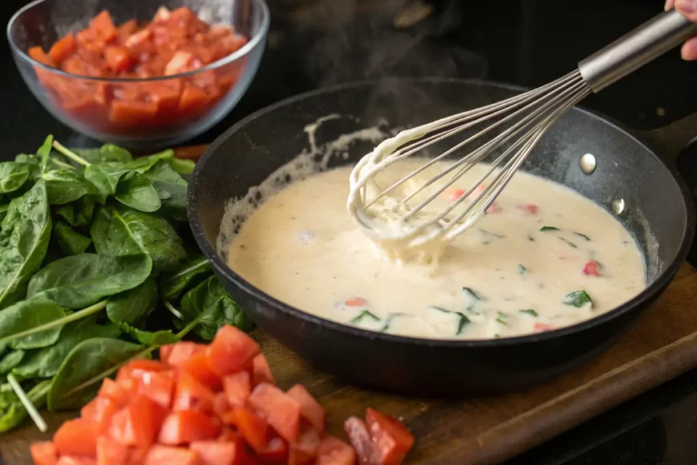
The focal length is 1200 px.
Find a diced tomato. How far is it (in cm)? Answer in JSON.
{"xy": [188, 428], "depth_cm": 48.4}
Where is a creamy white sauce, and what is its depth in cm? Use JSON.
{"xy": [467, 270], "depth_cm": 61.0}
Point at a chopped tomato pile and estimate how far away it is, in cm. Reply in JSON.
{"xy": [141, 61], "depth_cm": 74.6}
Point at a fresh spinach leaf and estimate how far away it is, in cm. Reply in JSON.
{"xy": [89, 278], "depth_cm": 58.1}
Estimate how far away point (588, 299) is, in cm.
58.9
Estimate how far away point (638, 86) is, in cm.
82.3
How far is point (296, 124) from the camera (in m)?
0.685
